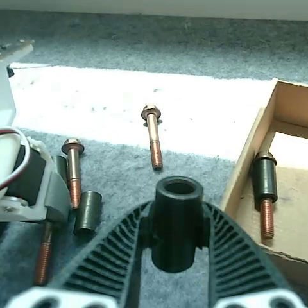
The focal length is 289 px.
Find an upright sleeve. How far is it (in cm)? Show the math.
Pixel: (180, 231)
Edges: (177, 176), (177, 272)
Size in the image = 272 - 176 = 96 px
Physical size ≈ 3.8 cm
Depth = focal length · physical size / size in the image = 289 · 3.8 / 96 = 11.4 cm
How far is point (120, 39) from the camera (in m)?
0.41
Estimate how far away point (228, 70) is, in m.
0.35
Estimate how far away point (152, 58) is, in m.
0.38
